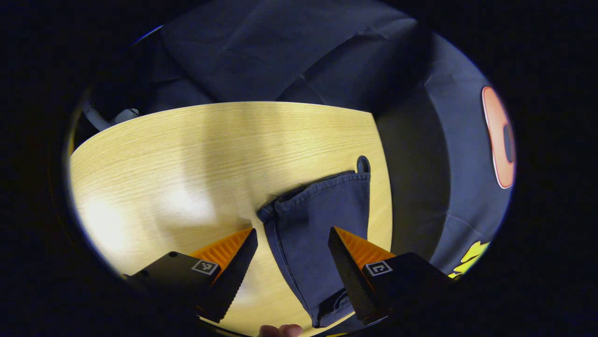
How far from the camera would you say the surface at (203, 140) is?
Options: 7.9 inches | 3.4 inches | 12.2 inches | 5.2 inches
5.2 inches
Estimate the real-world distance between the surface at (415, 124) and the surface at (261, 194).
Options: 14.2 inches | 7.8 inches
14.2 inches
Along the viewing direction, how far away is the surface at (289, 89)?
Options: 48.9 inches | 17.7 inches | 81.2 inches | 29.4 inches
17.7 inches
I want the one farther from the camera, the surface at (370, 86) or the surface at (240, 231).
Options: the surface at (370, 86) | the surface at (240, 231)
the surface at (370, 86)
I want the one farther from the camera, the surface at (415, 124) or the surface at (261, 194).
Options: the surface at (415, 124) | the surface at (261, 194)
the surface at (415, 124)
